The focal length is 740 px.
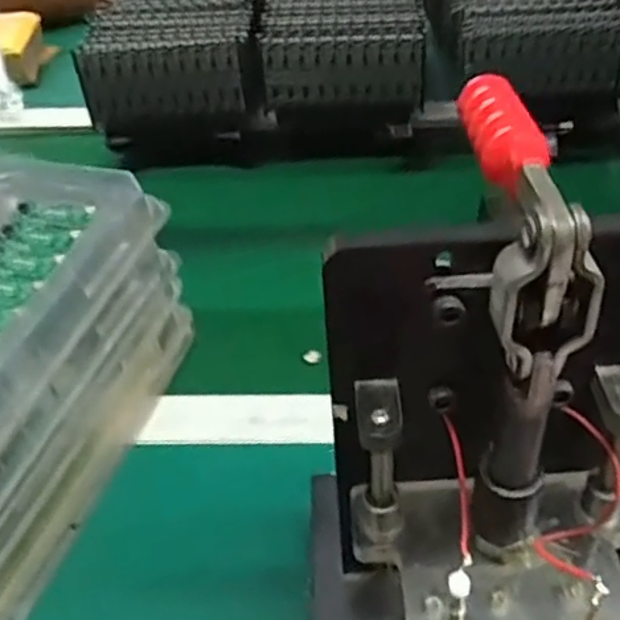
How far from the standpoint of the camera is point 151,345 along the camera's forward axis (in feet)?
1.656

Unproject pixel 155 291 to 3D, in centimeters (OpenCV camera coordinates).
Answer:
(-10.4, -1.2, 50.2)

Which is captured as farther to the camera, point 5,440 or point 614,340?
point 5,440

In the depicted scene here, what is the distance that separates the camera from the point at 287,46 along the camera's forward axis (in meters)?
0.740

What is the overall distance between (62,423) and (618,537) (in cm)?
29.3

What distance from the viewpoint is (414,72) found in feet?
2.430

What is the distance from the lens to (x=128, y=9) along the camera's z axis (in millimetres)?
821

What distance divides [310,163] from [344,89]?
8.5 centimetres

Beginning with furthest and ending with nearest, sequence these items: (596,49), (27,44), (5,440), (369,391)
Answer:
(27,44) → (596,49) → (5,440) → (369,391)

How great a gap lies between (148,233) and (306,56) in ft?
1.142

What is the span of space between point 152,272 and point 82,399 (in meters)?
0.103

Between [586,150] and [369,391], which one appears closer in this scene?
[369,391]

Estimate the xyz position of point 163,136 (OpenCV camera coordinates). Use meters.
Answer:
(-0.154, -0.182, 0.786)

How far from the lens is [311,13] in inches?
31.22

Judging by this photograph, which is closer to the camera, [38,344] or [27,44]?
[38,344]

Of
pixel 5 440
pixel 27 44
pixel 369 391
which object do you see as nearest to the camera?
pixel 369 391

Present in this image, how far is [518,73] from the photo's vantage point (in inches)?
29.76

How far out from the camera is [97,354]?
44.4 cm

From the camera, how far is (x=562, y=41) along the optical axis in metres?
0.741

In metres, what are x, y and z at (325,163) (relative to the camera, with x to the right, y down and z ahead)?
(0.016, -0.148, 0.745)

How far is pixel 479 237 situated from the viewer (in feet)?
0.734

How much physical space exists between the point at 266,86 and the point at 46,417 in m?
0.466
